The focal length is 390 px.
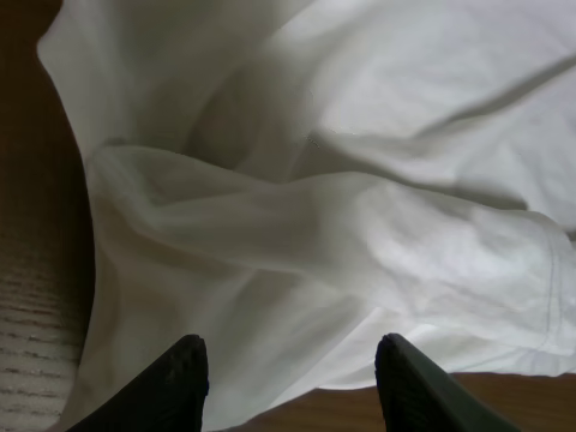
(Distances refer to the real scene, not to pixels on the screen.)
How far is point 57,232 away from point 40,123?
1.54 inches

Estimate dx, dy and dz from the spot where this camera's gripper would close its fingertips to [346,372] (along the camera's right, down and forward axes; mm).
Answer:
(26, 39, 84)

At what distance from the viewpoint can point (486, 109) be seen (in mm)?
222

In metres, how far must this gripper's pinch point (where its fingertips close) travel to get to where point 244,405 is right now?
0.076

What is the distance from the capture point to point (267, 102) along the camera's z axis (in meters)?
0.169

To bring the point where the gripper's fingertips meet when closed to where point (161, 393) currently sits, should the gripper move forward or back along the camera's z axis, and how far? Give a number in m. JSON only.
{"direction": "back", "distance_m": 0.030}

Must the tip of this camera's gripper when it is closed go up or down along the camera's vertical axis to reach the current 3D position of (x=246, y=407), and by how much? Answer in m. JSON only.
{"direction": "down", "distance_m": 0.043}

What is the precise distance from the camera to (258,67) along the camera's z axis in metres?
0.168

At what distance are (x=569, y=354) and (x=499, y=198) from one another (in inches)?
4.16

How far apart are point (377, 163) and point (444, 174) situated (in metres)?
0.044

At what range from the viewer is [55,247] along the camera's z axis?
13.9 cm

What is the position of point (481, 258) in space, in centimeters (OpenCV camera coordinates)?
(9.9, 2.2, 19.7)

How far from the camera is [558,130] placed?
24.7cm

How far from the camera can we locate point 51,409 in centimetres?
13.8

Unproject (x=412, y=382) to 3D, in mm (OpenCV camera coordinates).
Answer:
(23, 30, 70)

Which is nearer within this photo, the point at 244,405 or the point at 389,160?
the point at 244,405

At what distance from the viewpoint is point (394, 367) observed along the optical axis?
81mm

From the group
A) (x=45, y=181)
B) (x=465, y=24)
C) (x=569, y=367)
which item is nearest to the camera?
(x=45, y=181)

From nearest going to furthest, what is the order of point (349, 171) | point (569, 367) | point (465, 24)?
point (349, 171)
point (465, 24)
point (569, 367)

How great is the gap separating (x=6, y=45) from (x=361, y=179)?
5.69 inches

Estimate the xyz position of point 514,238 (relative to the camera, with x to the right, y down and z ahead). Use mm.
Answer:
(119, 12, 202)

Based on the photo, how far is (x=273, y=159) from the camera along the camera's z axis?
6.73 inches

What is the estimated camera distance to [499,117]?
223mm

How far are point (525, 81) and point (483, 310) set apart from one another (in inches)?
5.63

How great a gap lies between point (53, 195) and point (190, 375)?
9.5 centimetres

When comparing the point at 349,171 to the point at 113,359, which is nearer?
the point at 113,359

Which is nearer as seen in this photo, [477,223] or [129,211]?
[129,211]
